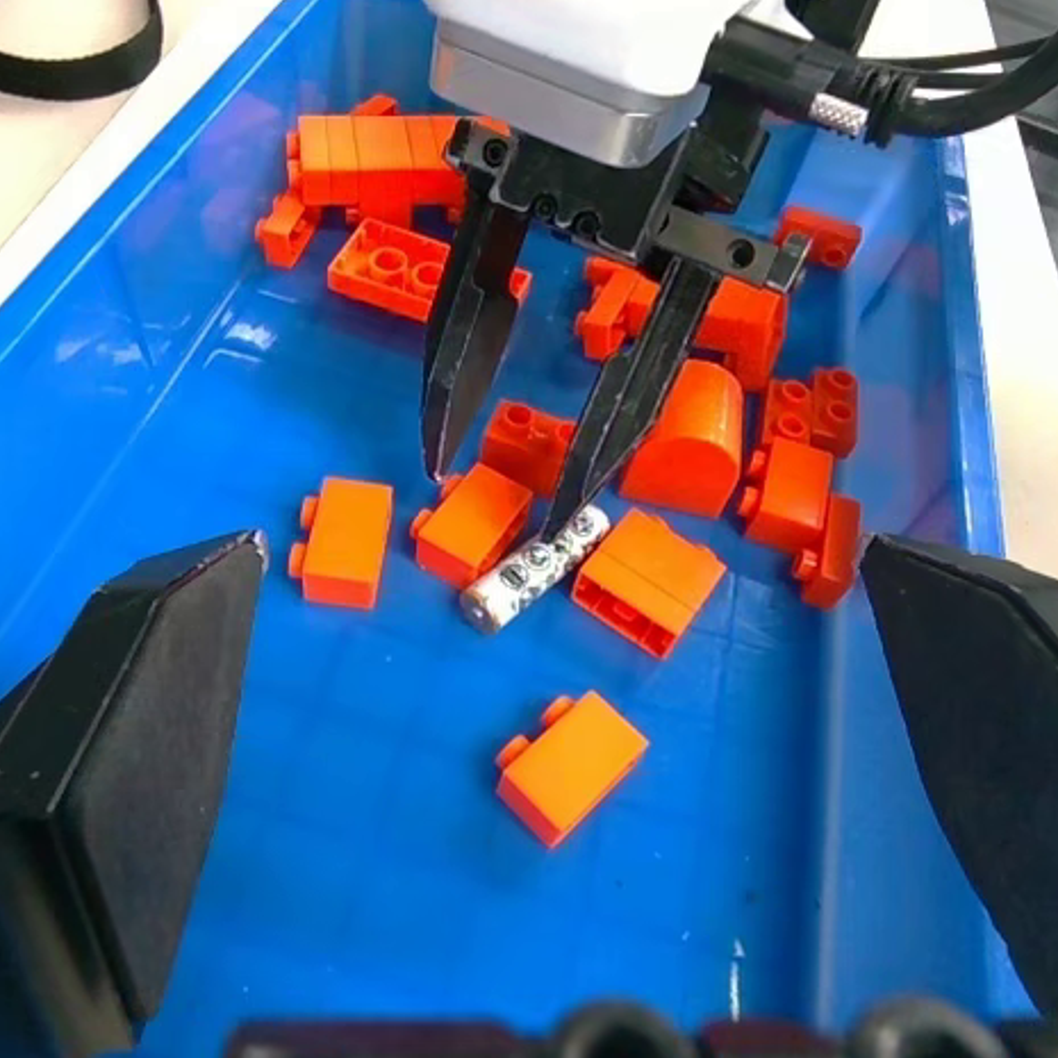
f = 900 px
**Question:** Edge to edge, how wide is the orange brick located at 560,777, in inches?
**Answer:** 0.7 in.

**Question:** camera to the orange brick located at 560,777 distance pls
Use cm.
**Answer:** 19.3 cm.

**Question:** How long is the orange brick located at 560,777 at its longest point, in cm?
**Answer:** 3.2 cm.

